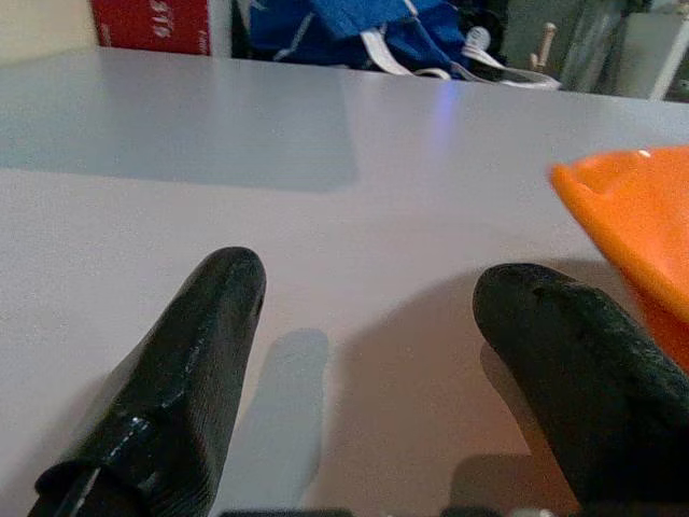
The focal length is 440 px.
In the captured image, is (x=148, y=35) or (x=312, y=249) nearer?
(x=312, y=249)

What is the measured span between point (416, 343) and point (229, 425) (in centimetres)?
7.2

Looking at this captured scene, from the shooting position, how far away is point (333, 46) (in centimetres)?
69.1

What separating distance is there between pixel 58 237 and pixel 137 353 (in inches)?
5.45

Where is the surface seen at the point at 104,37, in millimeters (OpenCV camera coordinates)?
(-332, -300, 602)

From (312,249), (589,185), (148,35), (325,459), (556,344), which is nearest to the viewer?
(556,344)

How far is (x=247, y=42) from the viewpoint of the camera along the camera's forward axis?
0.719 m

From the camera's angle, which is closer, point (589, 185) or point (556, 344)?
point (556, 344)

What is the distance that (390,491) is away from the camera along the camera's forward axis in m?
0.098

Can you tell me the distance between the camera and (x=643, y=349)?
64mm

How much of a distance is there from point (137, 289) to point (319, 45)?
64.5 cm

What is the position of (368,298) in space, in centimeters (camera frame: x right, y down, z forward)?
(0.8, 1.6, 15.8)

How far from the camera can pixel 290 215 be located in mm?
209

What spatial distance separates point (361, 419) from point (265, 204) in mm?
133

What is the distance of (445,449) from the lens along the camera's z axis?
0.354 feet

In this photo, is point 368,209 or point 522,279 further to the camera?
point 368,209

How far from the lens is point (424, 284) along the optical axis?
0.169 meters

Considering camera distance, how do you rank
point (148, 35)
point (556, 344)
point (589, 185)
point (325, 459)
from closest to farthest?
1. point (556, 344)
2. point (325, 459)
3. point (589, 185)
4. point (148, 35)

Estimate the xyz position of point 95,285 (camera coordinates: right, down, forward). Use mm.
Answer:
(-86, 11, 150)

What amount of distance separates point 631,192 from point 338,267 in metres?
0.101

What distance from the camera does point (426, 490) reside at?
9.9cm

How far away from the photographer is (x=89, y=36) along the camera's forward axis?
588 mm

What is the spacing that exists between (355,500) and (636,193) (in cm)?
11.8
